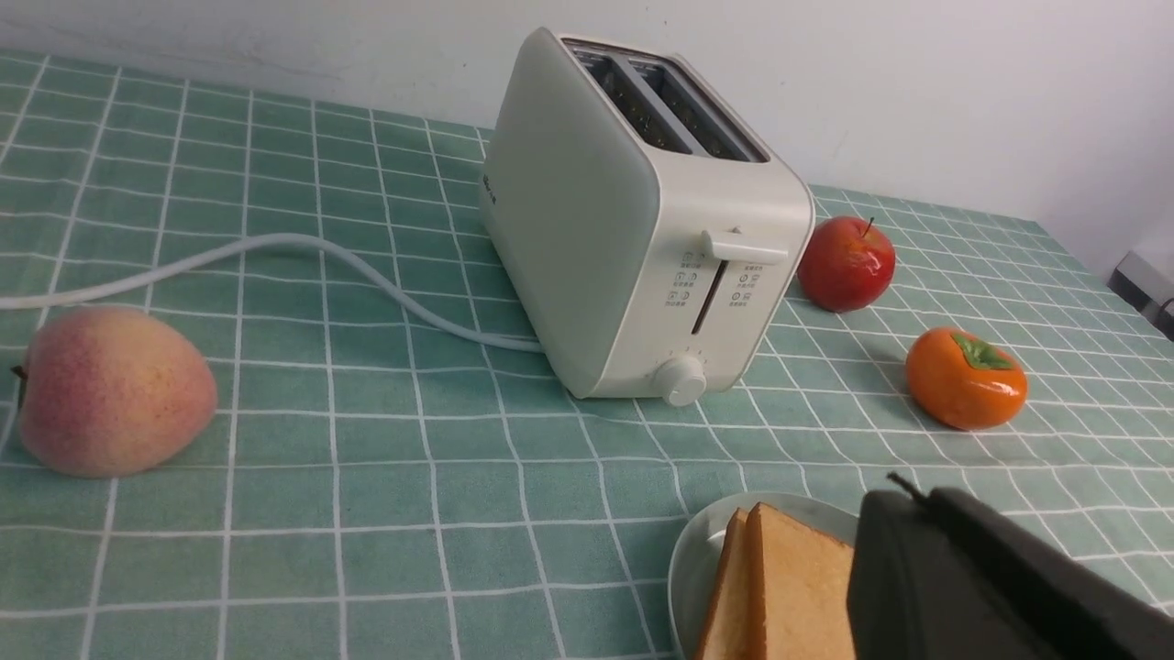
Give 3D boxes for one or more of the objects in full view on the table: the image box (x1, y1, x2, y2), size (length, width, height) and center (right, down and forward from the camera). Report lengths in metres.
peach: [13, 306, 217, 478]; [0.072, 0.047, 0.071]; [-0.203, 0.035, 0.364] m

